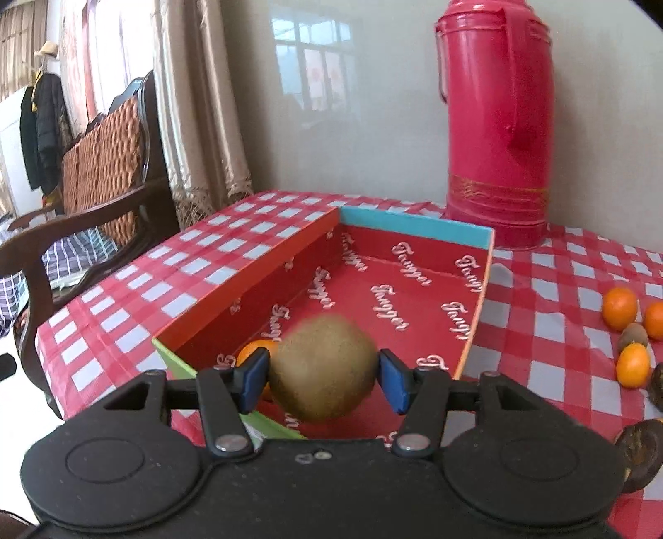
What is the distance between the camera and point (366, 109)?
48.3 centimetres

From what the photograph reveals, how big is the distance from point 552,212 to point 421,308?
0.336 m

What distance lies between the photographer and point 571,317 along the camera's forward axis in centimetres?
21.3

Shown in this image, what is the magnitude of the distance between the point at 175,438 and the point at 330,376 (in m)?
0.068

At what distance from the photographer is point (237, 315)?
0.232 meters

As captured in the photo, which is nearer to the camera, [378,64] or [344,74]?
[378,64]

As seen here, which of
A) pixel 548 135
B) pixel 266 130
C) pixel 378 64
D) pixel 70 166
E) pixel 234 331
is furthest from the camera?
pixel 70 166

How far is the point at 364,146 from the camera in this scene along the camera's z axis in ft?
1.716

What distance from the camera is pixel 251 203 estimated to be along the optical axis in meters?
0.570

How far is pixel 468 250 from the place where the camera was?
0.269 m

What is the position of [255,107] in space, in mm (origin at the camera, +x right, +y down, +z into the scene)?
(-153, -394, 609)

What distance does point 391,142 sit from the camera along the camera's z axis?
0.491 meters

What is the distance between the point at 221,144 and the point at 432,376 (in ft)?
2.197

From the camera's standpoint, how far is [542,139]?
256 millimetres

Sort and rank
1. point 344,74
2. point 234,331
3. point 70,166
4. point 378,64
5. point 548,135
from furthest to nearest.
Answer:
point 70,166 > point 344,74 > point 378,64 > point 548,135 > point 234,331

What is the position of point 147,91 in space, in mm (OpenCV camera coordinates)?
(-462, -500, 597)

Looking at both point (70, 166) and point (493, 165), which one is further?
point (70, 166)

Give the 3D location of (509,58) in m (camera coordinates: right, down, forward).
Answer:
(0.183, -0.219, 0.201)

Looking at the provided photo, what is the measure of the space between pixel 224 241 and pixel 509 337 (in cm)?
37.9

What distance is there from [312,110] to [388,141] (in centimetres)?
17.1

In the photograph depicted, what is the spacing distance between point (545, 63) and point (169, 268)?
0.537 meters

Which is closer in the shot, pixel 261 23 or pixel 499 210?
pixel 499 210

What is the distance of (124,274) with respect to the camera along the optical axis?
0.385 meters
